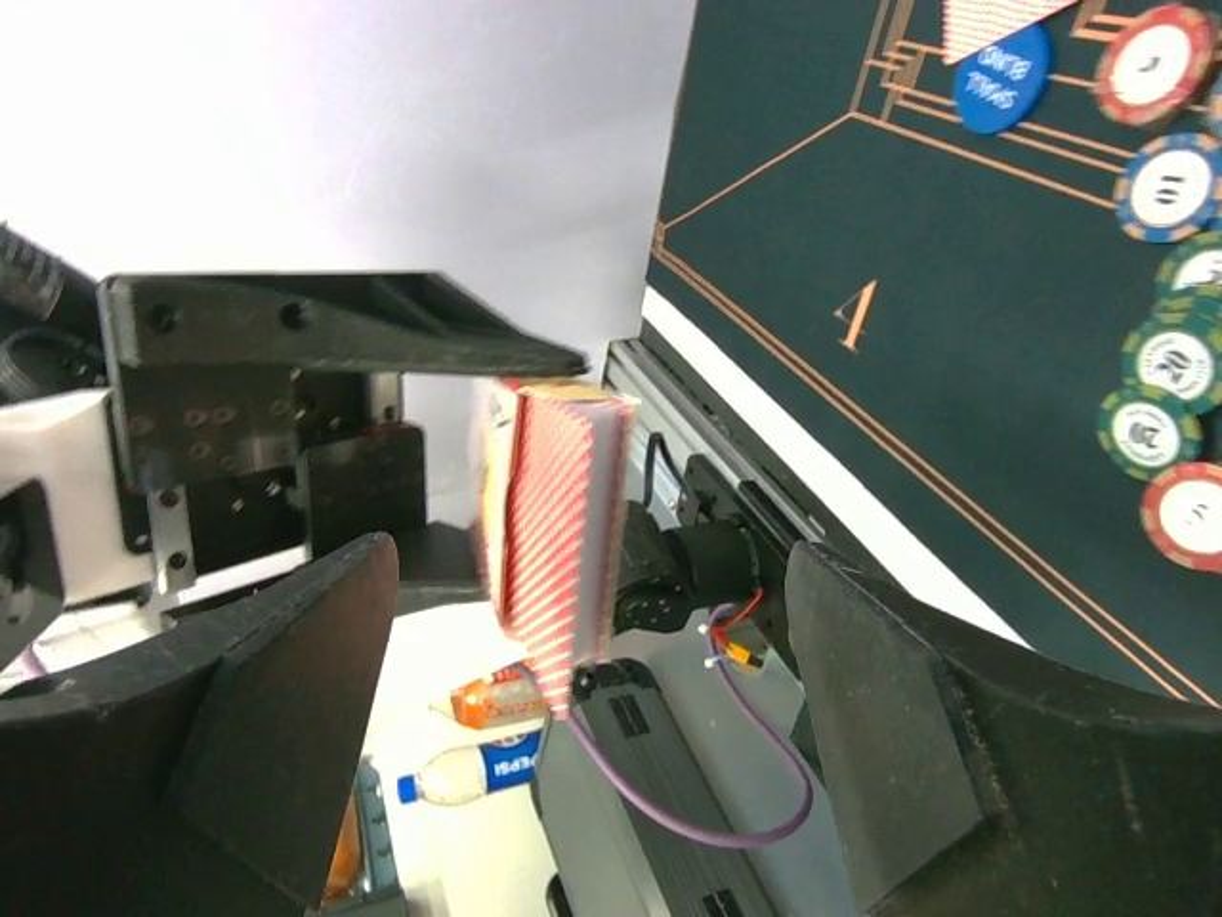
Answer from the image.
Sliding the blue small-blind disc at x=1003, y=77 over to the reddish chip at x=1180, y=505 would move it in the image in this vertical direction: down.
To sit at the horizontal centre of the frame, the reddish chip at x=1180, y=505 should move left.
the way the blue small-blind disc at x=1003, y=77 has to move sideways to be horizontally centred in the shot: left.
